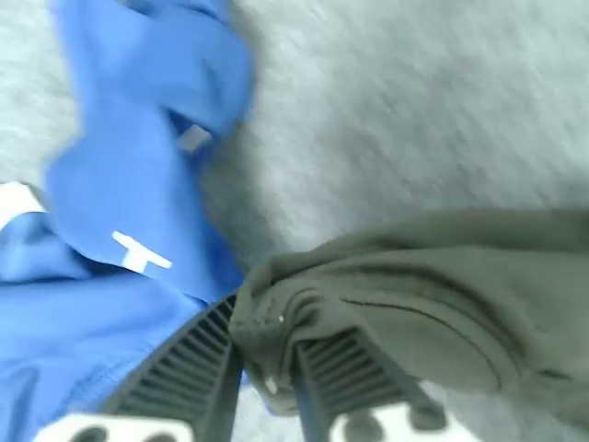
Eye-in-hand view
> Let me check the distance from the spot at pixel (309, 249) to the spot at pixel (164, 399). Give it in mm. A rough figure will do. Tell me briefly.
Close to 146 millimeters.
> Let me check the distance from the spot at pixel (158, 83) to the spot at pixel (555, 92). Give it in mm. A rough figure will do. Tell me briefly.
Close to 193 millimeters.
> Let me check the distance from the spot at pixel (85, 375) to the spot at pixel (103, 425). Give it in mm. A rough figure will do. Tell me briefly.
Close to 140 millimeters.
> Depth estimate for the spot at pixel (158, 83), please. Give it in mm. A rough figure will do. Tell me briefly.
About 181 millimeters from the camera.
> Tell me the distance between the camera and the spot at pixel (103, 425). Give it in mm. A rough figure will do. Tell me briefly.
Approximately 71 millimeters.
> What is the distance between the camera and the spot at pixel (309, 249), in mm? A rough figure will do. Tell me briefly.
Looks like 224 millimeters.
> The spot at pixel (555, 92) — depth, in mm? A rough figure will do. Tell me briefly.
Depth: 210 millimeters.
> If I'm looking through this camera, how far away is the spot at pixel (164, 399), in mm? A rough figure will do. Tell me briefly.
Close to 83 millimeters.
